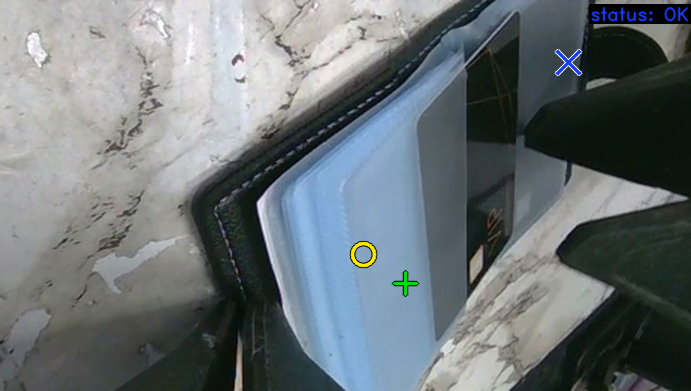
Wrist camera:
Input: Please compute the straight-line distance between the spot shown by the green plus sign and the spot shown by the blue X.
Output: Roughly 96 mm
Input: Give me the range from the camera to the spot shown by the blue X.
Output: Roughly 219 mm
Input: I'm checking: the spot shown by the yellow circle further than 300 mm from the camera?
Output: No
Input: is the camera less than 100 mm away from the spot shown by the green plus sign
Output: No
